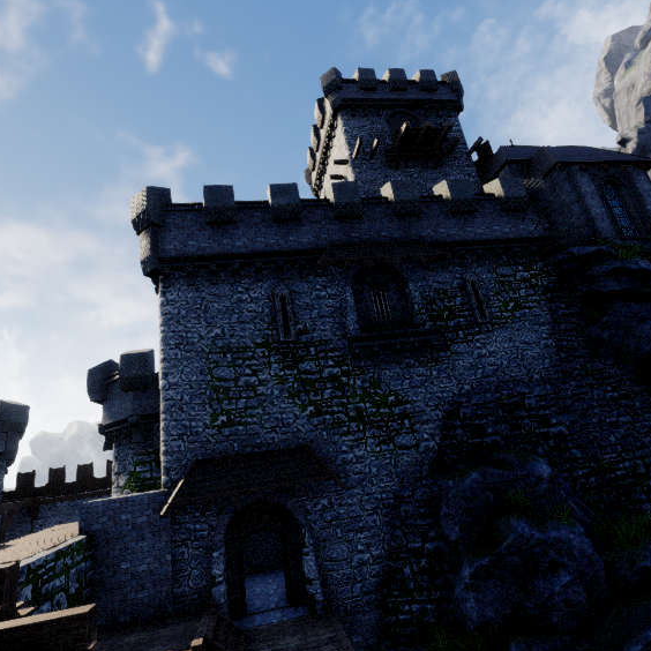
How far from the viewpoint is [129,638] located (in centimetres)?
1049

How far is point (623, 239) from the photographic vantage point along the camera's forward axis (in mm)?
20796

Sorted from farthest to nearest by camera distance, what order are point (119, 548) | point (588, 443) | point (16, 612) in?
point (588, 443)
point (119, 548)
point (16, 612)

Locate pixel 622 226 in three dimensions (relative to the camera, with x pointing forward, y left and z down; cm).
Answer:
(2181, -1674, -556)

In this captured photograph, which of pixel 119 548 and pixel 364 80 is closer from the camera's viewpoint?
pixel 119 548

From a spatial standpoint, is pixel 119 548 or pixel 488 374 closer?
pixel 119 548

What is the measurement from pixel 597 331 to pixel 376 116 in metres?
21.5

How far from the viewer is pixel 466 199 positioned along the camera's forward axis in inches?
750

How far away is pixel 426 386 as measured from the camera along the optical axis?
53.4 ft

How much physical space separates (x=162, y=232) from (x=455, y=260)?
13969 millimetres

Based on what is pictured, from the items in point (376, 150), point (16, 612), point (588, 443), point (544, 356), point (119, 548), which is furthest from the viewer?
point (376, 150)

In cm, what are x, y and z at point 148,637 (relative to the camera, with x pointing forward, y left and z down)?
(1042, 519, 912)

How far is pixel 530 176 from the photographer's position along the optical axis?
24550mm

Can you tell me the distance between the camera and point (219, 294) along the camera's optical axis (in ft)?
52.5

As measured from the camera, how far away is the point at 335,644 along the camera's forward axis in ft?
34.4

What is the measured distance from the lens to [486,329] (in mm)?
17732

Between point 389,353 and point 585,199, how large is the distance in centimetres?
1497

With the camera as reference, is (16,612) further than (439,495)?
No

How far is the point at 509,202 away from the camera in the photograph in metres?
19.6

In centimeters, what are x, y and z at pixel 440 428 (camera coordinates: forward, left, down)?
(1572, -479, 435)

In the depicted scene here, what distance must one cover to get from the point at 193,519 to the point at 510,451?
39.1ft

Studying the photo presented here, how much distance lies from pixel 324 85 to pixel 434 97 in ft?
28.9

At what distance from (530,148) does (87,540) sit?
34852 mm
